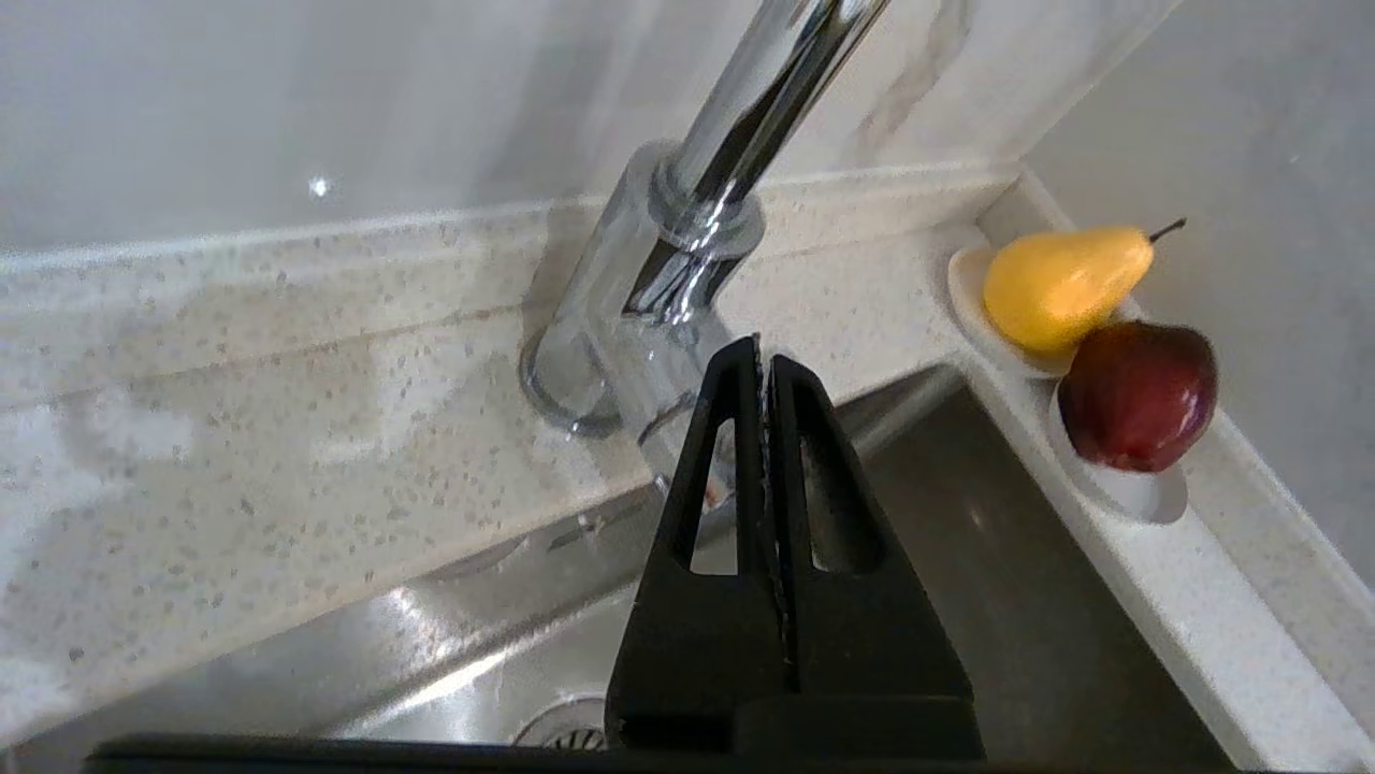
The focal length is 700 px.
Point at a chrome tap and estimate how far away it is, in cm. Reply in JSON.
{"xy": [613, 363], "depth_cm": 24.5}
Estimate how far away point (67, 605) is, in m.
0.172
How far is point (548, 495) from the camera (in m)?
0.249
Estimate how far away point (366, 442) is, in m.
0.227
